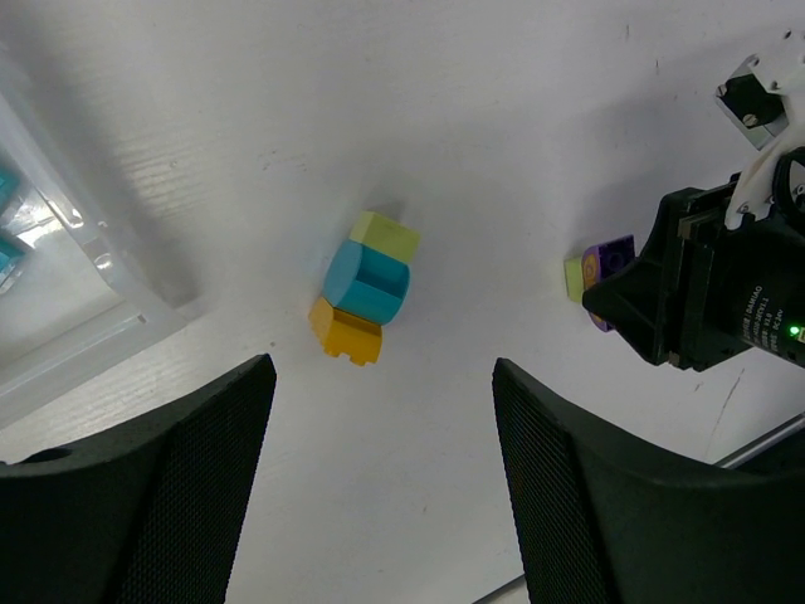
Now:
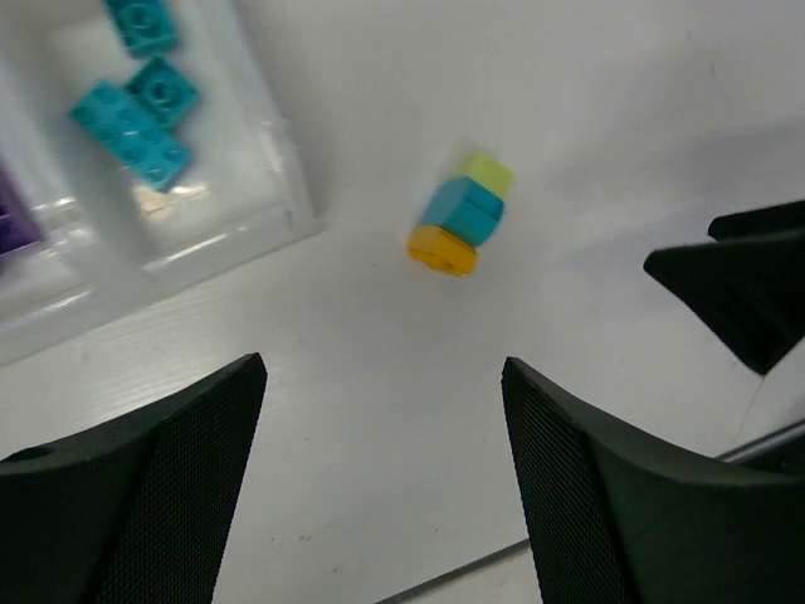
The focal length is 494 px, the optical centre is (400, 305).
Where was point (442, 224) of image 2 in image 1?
[337, 305]
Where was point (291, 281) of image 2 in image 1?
[175, 375]
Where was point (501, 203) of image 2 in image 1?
[405, 269]
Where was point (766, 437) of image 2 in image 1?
[733, 453]
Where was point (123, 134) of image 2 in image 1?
out of view
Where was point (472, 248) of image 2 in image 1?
[377, 328]
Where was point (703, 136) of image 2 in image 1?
[649, 145]
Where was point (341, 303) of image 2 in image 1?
hidden
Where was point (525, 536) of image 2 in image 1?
[481, 594]
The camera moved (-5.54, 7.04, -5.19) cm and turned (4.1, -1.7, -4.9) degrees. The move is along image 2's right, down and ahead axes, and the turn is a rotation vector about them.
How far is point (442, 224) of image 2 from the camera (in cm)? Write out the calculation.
Same point in image 1: (337, 305)
Lens distortion: small
Corrected for the turn = (337, 305) rotated by (-4.1, 1.7, 4.9) degrees = (350, 336)
Shift in y = 336 - 224 = 112 px
Pixels from centre = 336 - 305 = 31 px
Depth = (focal length × move down - pixels from centre × move ahead) / shift = (494 × 7.04 - 31 × (-5.19)) / 112 = (3477.76 - (-160.89)) / 112 = 3638.65 / 112 = 32.5 cm
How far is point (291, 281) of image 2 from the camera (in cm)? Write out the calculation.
Same point in image 1: (175, 375)
Lens distortion: small
Corrected for the turn = (175, 375) rotated by (-4.1, 1.7, 4.9) degrees = (183, 391)
Shift in y = 391 - 281 = 110 px
Pixels from centre = 391 - 305 = 86 px
Depth = (focal length × move down - pixels from centre × move ahead) / shift = (494 × 7.04 - 86 × (-5.19)) / 110 = (3477.76 - (-446.34)) / 110 = 3924.1 / 110 = 35.7 cm
